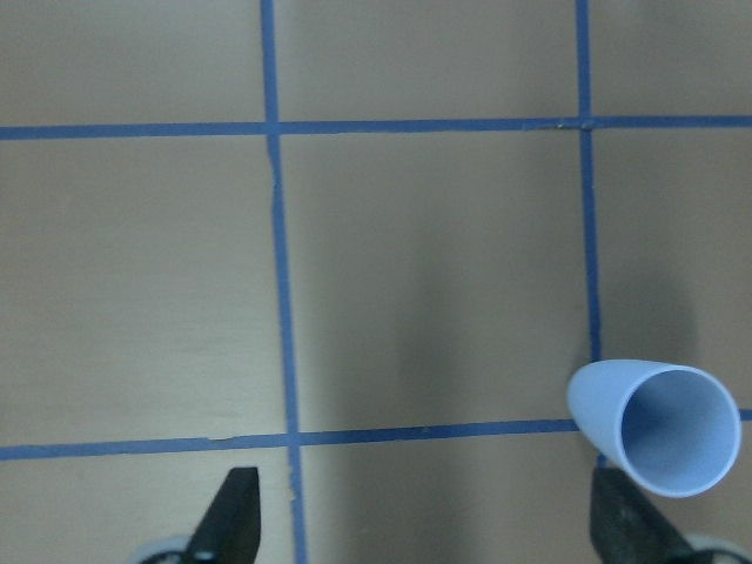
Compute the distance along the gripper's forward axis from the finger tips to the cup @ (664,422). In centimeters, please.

Close to 23.7 cm.

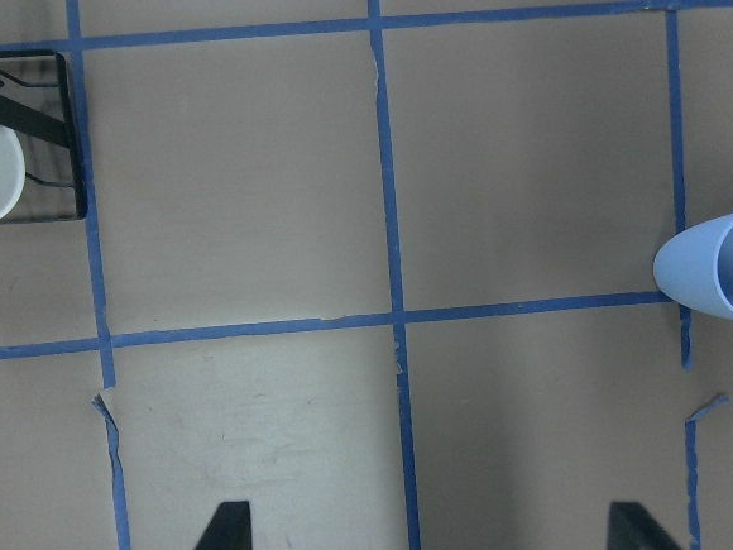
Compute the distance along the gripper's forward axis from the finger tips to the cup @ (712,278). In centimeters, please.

Close to 24.0 cm.

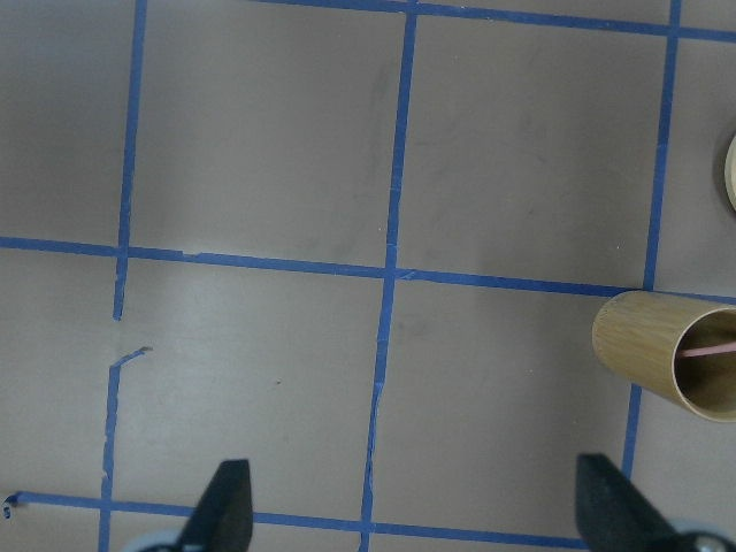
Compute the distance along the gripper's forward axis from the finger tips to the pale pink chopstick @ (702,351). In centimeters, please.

Close to 25.2 cm.

